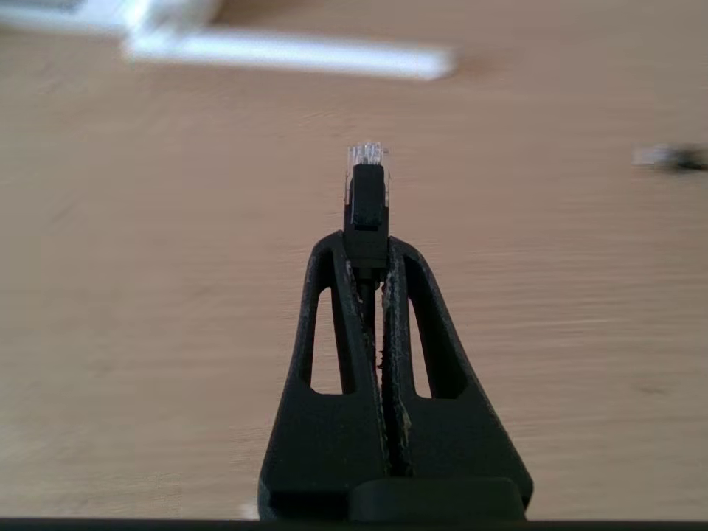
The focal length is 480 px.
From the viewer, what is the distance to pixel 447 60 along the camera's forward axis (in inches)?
11.25

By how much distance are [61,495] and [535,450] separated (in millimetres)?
228

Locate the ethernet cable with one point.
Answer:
(367, 195)

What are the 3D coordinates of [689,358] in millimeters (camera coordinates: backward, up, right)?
(-273, -51, 184)

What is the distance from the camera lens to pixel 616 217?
28.4cm

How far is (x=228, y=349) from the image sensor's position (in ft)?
0.762

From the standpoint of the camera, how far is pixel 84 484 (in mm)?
210

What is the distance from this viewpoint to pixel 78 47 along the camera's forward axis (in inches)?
9.93

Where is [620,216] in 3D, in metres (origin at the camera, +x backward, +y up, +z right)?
(-0.285, 0.028, 0.153)

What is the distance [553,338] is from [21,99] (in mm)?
308

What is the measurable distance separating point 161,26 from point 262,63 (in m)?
0.055

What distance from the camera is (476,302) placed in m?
0.257

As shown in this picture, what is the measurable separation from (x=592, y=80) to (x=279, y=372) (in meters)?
0.256

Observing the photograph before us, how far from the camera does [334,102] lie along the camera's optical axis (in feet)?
0.875

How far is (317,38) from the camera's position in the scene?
27.3 centimetres

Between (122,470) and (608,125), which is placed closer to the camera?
(122,470)
